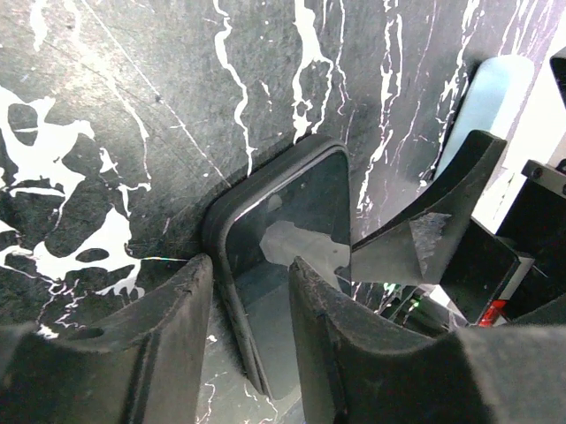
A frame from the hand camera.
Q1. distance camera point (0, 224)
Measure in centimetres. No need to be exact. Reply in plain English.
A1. Measured from the camera, point (0, 224) is 9 centimetres away.

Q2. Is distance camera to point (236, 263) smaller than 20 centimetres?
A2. Yes

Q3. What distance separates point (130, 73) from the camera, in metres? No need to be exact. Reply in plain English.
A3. The distance between the lens and point (130, 73) is 0.09 metres.

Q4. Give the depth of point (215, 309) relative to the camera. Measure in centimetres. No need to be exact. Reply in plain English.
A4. Seen from the camera, point (215, 309) lies at a depth of 17 centimetres.

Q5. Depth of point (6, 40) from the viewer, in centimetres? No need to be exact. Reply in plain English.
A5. From the viewpoint of this photo, point (6, 40) is 7 centimetres away.

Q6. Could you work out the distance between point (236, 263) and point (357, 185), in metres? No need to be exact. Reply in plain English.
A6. From point (236, 263) to point (357, 185) it is 0.10 metres.

